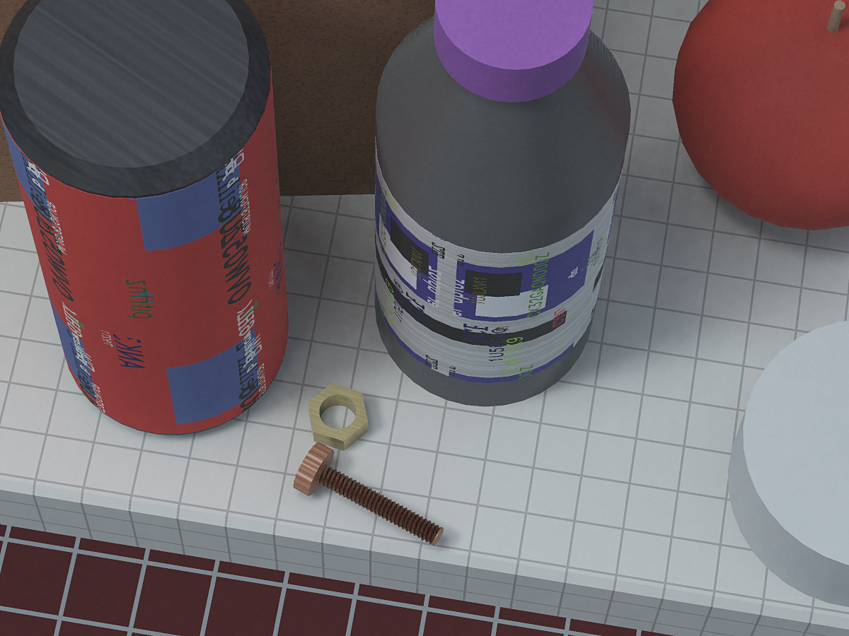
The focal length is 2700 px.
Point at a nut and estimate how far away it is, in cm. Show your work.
Position in the image: (337, 398)
Endpoints: (331, 383), (344, 449)
Apparent span = √((344 − 331)² + (449 − 383)²) = 67 px
Real span ≈ 1.6 cm
Depth = focal length × real span ÷ apparent span = 2700 × 1.6 ÷ 67 = 64.5 cm
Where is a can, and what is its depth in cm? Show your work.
Position in the image: (152, 201)
Endpoints: (29, 222), (280, 205)
Apparent span = √((280 − 29)² + (222 − 205)²) = 252 px
Real span ≈ 5.2 cm
Depth = focal length × real span ÷ apparent span = 2700 × 5.2 ÷ 252 = 55.7 cm
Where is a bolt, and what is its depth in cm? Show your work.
Position in the image: (360, 494)
Endpoints: (302, 462), (439, 537)
Apparent span = √((439 − 302)² + (537 − 462)²) = 156 px
Real span ≈ 3.6 cm
Depth = focal length × real span ÷ apparent span = 2700 × 3.6 ÷ 156 = 62.3 cm
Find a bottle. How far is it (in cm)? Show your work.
Position in the image: (495, 195)
Endpoints: (375, 202), (615, 204)
Apparent span = √((615 − 375)² + (204 − 202)²) = 240 px
Real span ≈ 5.1 cm
Depth = focal length × real span ÷ apparent span = 2700 × 5.1 ÷ 240 = 57.4 cm
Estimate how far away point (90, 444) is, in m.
0.63
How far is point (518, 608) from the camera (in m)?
0.64
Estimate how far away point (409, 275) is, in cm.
58.4
